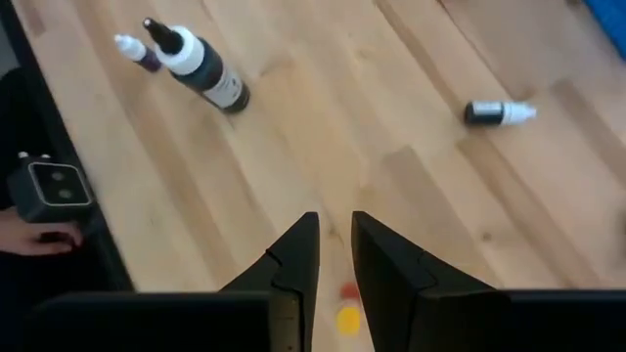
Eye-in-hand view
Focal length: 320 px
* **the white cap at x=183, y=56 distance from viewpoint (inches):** 7.8
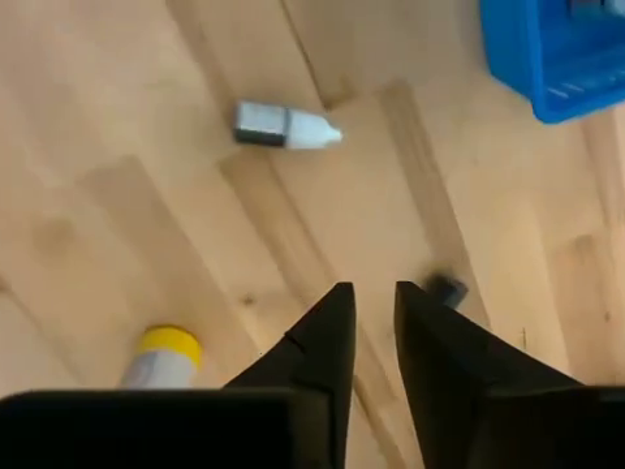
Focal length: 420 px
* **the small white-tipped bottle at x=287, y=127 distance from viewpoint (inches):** 7.3
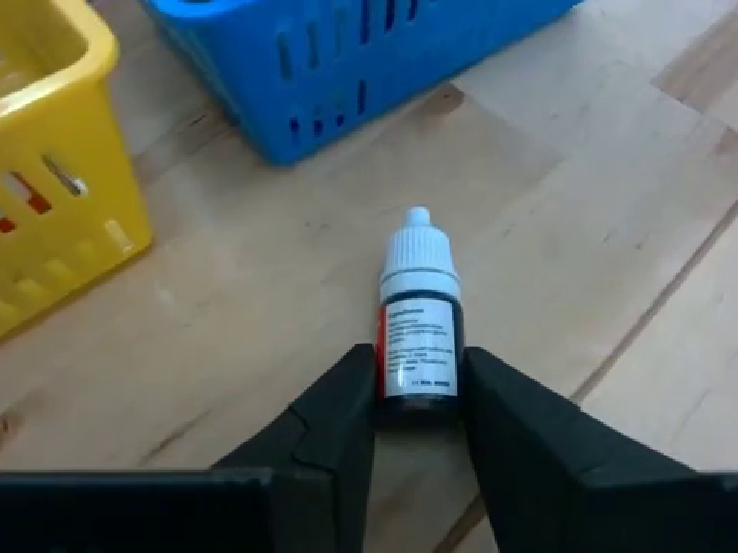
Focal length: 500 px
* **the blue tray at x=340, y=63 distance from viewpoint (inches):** 4.5
